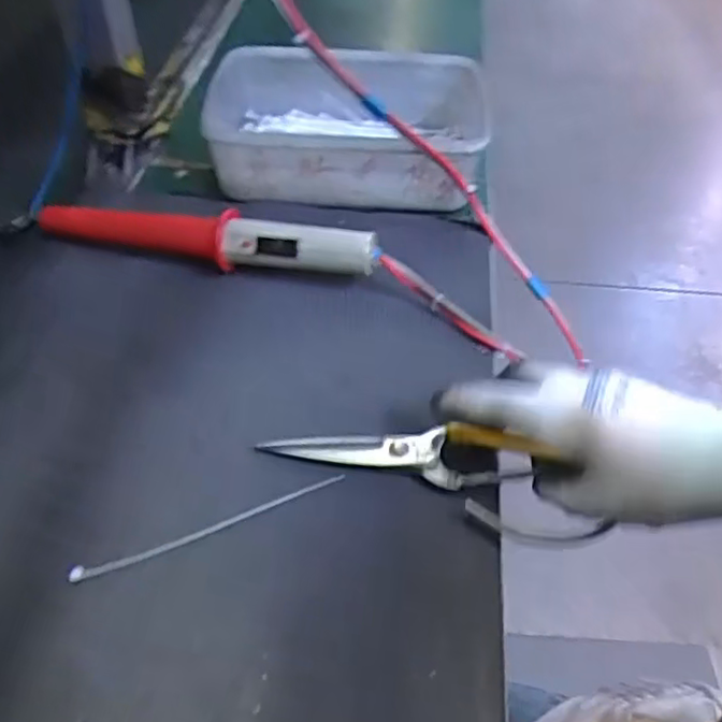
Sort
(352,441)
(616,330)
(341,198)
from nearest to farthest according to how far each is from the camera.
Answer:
(352,441), (341,198), (616,330)

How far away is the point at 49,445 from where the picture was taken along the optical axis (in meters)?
0.424

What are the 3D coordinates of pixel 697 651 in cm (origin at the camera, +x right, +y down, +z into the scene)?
(49.0, 42.3, 104.5)

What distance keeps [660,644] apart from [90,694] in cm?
97.5

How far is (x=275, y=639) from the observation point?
0.346 meters

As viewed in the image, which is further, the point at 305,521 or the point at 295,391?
the point at 295,391

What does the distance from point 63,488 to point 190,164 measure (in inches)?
13.62

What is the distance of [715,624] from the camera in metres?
1.087

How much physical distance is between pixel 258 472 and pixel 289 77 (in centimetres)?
41.7

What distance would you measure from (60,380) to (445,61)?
43.4cm

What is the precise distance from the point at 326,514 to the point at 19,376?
223mm

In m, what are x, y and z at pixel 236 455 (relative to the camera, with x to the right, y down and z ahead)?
(-0.073, 0.055, 0.421)

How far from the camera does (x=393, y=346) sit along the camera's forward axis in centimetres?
49.2

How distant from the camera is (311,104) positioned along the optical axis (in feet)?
2.223

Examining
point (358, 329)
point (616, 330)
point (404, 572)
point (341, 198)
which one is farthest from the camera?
point (616, 330)

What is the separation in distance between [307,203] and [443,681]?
388mm

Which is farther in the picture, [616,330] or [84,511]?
[616,330]

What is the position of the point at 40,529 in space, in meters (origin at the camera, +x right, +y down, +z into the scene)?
(-0.170, 0.089, 0.380)

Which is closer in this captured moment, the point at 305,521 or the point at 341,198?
the point at 305,521

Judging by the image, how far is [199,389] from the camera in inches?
18.01

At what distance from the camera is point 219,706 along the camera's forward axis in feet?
1.058

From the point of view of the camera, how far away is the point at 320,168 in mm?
560

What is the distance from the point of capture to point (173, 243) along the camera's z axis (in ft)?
1.762
